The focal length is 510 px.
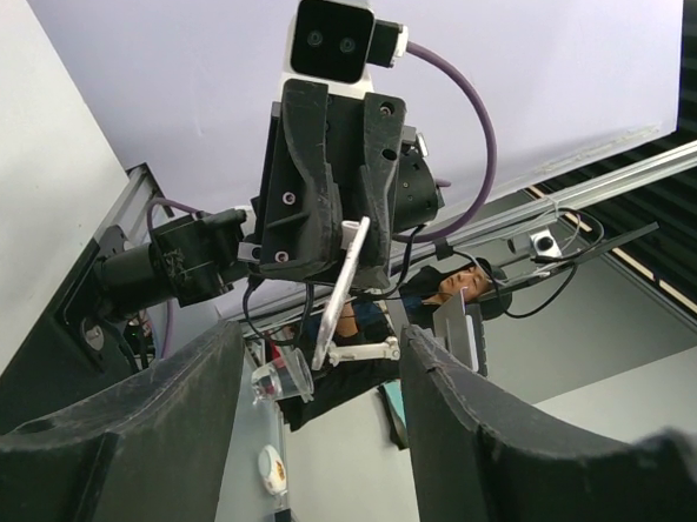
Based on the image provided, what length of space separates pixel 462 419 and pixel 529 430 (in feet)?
0.034

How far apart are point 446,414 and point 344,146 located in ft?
0.681

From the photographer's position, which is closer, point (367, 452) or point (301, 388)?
point (301, 388)

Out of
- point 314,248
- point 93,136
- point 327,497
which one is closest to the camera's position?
point 314,248

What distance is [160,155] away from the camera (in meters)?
0.764

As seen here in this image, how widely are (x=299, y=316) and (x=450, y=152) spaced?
385mm

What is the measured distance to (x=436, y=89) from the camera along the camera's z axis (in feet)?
2.697

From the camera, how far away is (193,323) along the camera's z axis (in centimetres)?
74.1

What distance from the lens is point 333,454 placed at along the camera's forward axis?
2.791 m

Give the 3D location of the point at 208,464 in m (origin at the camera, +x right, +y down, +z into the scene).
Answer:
(-0.030, 0.043, 0.106)

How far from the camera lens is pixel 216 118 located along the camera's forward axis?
755 millimetres

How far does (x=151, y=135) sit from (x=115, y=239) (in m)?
0.244

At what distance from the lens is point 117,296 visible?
48.9cm

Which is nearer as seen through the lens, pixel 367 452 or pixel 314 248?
pixel 314 248

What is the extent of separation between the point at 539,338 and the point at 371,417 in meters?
1.249

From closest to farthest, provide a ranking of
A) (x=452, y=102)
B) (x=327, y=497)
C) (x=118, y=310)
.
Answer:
(x=118, y=310) → (x=452, y=102) → (x=327, y=497)

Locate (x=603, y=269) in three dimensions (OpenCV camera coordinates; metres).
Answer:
(1.811, 0.064, 3.644)

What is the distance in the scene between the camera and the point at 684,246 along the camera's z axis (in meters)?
3.078

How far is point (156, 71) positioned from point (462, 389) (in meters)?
0.738

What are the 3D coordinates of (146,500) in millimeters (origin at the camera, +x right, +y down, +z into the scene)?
(-30, 35, 73)

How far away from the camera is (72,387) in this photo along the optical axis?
39.9cm

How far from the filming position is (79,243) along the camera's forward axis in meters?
0.494

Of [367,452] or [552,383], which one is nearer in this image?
[367,452]
